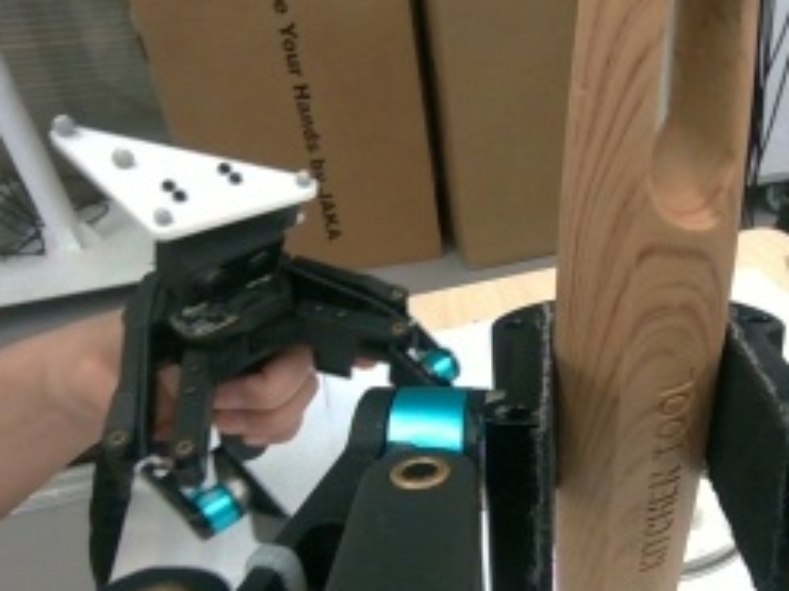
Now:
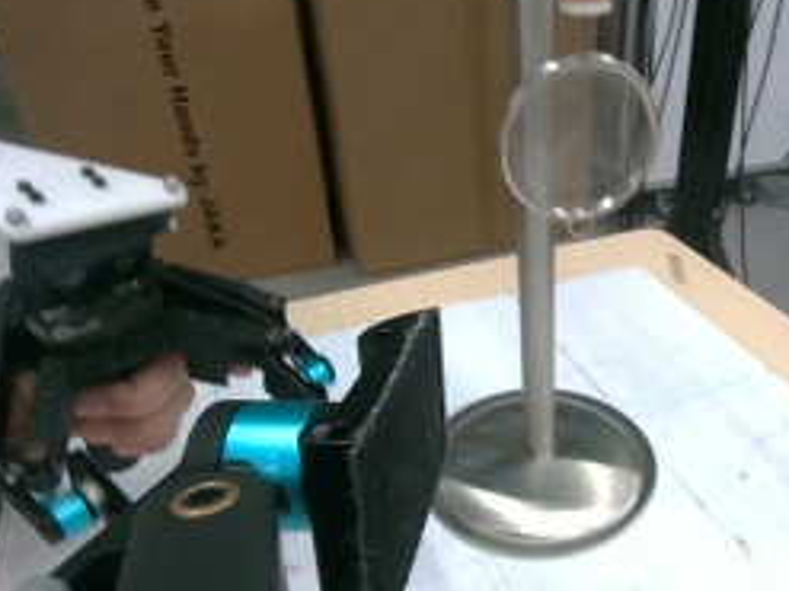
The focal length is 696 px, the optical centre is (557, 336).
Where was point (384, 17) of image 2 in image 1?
[496, 12]
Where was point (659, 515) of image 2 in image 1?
hidden
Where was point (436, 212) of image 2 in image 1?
[540, 205]
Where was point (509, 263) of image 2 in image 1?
hidden
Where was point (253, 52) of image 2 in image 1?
[371, 50]
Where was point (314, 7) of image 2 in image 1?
[428, 5]
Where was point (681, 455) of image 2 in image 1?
out of view
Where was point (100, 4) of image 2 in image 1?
[234, 9]
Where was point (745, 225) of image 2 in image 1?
out of view
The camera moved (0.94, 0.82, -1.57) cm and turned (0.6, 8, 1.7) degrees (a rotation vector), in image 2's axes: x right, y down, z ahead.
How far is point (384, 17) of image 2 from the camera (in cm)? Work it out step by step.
In image 1: (496, 12)
Lens distortion: small
With the camera's turn undone = (496, 12) rotated by (-0.6, -8, -1.7) degrees = (387, 17)
Shift in x = 387 - 384 = 3 px, too small to triangulate
Estimated depth ≈ 163.7 cm
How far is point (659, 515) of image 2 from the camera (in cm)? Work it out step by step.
In image 1: hidden, so can't triangulate
Estimated depth ≈ 41.0 cm
